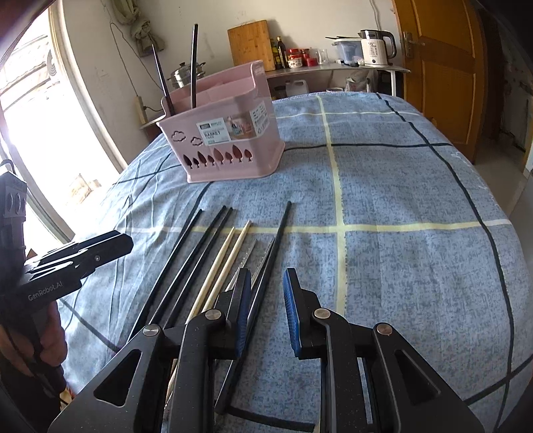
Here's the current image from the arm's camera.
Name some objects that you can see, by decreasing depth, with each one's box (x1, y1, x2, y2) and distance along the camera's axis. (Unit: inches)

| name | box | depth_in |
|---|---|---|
| clear plastic container | [285, 80, 309, 97] | 47.0 |
| stainless steel pot | [168, 62, 206, 89] | 41.5 |
| red lidded jar | [287, 48, 303, 68] | 41.4 |
| clear drinking glass | [317, 49, 329, 64] | 40.5 |
| pink plastic basket | [158, 61, 284, 183] | 8.6 |
| light wooden chopstick | [186, 227, 235, 323] | 6.1 |
| light wooden chopstick | [202, 220, 251, 312] | 6.0 |
| black chopstick | [215, 201, 291, 414] | 3.9 |

